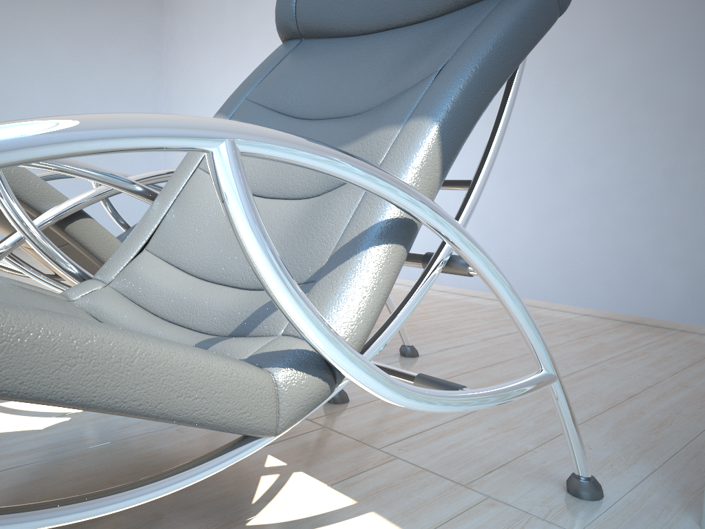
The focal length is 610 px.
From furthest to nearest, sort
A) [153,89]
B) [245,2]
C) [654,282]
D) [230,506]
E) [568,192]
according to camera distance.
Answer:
[153,89]
[245,2]
[568,192]
[654,282]
[230,506]

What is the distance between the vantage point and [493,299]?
12.7 ft

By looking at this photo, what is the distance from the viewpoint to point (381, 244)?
2.68ft

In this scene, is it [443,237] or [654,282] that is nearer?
[443,237]

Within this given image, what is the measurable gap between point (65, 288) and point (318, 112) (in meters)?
0.78

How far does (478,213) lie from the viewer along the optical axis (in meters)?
3.93

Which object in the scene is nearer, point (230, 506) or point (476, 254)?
point (476, 254)

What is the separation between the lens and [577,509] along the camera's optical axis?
4.02 feet

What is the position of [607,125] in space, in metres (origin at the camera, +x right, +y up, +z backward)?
(1.39, 0.76, -3.33)

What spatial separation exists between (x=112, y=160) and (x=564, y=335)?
513 centimetres

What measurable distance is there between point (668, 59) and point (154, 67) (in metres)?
5.22

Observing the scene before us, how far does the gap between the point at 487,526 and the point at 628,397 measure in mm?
1041

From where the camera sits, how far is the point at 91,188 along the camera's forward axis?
624 cm

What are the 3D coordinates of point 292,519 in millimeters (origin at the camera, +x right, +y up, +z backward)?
(-113, -477, -1145)

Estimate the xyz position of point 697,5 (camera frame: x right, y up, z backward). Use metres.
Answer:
(1.69, 1.27, -3.00)

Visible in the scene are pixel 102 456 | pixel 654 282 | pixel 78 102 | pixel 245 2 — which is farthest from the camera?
pixel 78 102

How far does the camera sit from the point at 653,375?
225 cm

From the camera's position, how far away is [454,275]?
13.4 feet

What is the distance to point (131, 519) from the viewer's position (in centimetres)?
112

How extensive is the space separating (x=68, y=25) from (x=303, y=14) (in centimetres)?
550

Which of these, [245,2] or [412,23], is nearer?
[412,23]

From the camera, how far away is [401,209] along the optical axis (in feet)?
2.56

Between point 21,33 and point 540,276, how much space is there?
5.13 metres
